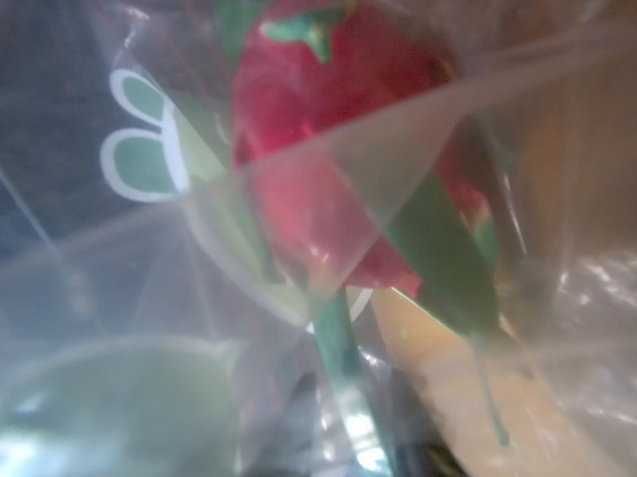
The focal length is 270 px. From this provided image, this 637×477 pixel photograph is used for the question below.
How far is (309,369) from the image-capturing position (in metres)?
0.109

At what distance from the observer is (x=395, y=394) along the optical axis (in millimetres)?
89

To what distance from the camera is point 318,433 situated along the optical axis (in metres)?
0.087

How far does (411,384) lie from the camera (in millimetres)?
97

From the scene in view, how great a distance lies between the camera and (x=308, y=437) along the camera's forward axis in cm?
8.5

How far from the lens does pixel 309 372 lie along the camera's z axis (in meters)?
0.104

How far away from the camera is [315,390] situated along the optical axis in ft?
0.318

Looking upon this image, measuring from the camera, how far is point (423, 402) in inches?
3.57

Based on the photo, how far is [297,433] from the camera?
3.19 inches
